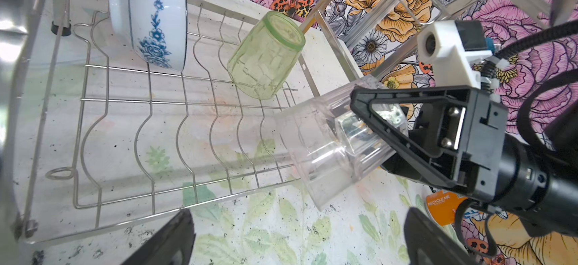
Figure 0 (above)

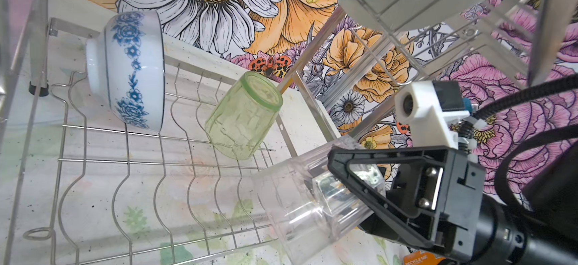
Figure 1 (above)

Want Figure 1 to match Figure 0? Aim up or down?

down

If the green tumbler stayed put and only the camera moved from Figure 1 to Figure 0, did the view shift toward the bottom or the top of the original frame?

the bottom

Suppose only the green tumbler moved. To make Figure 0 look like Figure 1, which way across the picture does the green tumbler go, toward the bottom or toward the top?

toward the bottom

